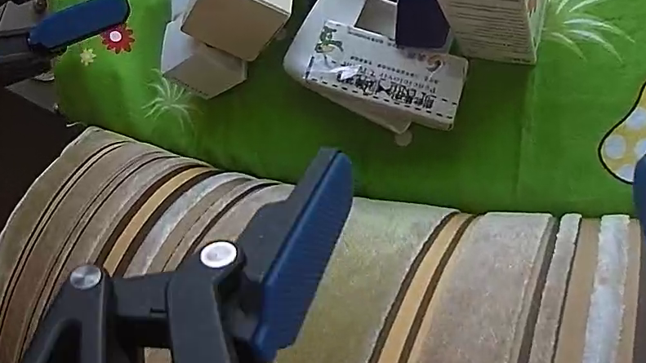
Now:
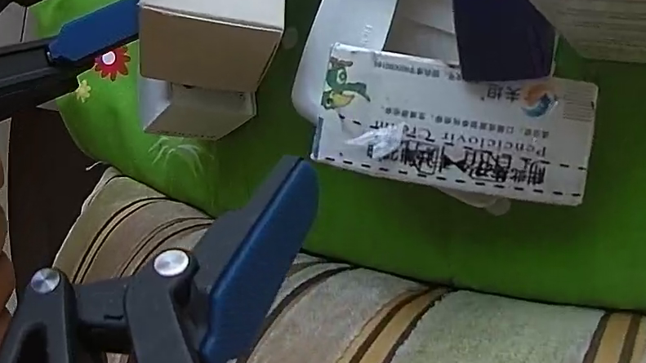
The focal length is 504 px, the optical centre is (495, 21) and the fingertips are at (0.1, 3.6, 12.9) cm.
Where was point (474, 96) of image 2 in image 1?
[400, 56]
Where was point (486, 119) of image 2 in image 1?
[405, 69]
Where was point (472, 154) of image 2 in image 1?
[394, 86]
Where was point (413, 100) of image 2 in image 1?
[367, 54]
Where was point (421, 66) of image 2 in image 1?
[373, 37]
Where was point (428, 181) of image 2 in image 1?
[367, 99]
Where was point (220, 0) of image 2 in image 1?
out of view
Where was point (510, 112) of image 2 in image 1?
[419, 67]
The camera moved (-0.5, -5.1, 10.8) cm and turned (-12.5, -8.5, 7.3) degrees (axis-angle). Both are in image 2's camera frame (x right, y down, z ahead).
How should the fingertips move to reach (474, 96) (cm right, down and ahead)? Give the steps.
Same point in image 1: (400, 56)
Lens distortion: small
Corrected for the turn = (400, 56) rotated by (12.5, 8.5, -7.3) degrees = (474, -47)
Parallax in y = -47 - 96 = -143 px
Pixels from centre = -47 - 21 = -68 px
Depth = (focal length * move down - pixels from centre * move ahead) / parallax = (504 * (-5.1) - (-68) * 10.8) / (-143) = (-2570.4 - (-734.4)) / (-143) = -1836 / (-143) = 12.8 cm
Right of the camera = (x - centre x) * depth / focal length = (474 - 495) * 12.8 / 504 = -0.5 cm
Down from the camera = (y - centre y) * depth / focal length = (96 - 21) * 12.8 / 504 = 1.9 cm
From the fingertips = (right, down, depth) - fingertips = (-0.5, 1.9, 12.8) - (0.1, 3.6, 12.9) = (-0.6, -1.7, -0.1) cm
Is that point where the fingertips would close? maybe
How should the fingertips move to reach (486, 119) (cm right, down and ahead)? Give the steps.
Same point in image 1: (405, 69)
Lens distortion: small
Corrected for the turn = (405, 69) rotated by (12.5, 8.5, -7.3) degrees = (480, -35)
Parallax in y = -35 - 119 = -154 px
Pixels from centre = -35 - 21 = -56 px
Depth = (focal length * move down - pixels from centre * move ahead) / parallax = (504 * (-5.1) - (-56) * 10.8) / (-154) = (-2570.4 - (-604.8)) / (-154) = -1965.6 / (-154) = 12.8 cm
Right of the camera = (x - centre x) * depth / focal length = (486 - 495) * 12.8 / 504 = -0.2 cm
Down from the camera = (y - centre y) * depth / focal length = (119 - 21) * 12.8 / 504 = 2.5 cm
From the fingertips = (right, down, depth) - fingertips = (-0.2, 2.5, 12.8) - (0.1, 3.6, 12.9) = (-0.3, -1.1, -0.1) cm
Is that point where the fingertips would close? maybe
